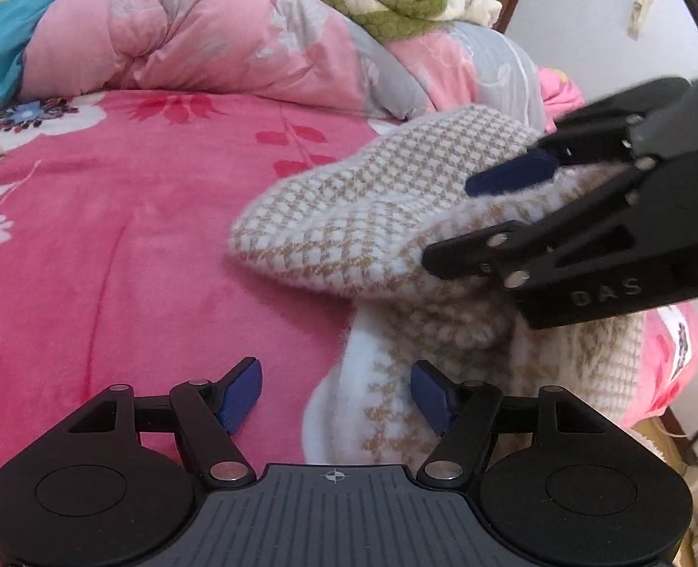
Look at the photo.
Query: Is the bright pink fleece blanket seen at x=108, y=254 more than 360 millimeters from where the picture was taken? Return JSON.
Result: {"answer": false}
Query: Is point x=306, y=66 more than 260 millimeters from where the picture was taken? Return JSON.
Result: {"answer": true}
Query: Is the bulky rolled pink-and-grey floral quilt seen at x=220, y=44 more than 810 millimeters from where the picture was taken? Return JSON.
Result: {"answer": false}
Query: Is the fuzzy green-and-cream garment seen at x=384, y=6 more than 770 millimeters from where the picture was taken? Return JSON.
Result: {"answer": false}
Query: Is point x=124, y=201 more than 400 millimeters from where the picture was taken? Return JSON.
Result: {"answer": false}
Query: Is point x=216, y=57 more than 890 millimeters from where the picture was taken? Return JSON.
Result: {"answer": false}
